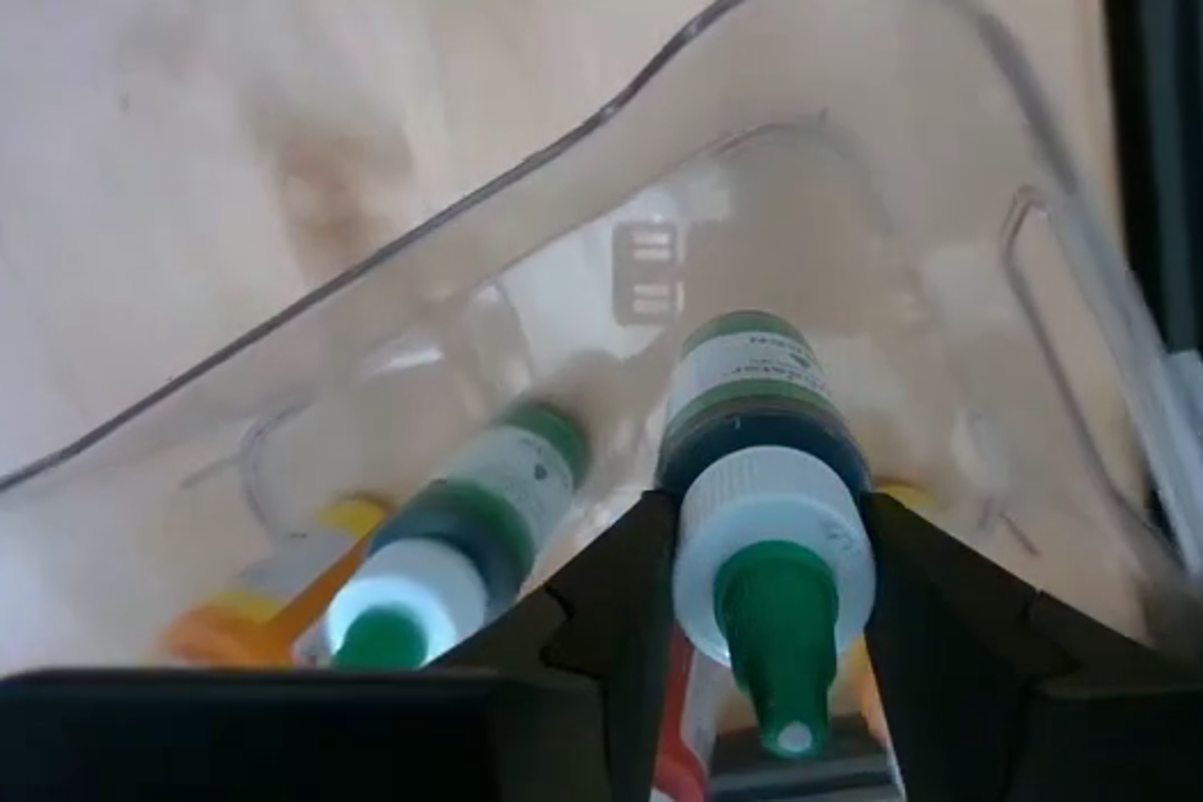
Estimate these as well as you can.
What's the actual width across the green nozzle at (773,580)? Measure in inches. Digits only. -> 0.4
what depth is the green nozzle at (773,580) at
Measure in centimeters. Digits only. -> 8.5
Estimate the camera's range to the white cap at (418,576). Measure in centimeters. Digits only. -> 14.2
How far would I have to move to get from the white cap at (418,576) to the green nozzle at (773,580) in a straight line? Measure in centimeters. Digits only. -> 8.6
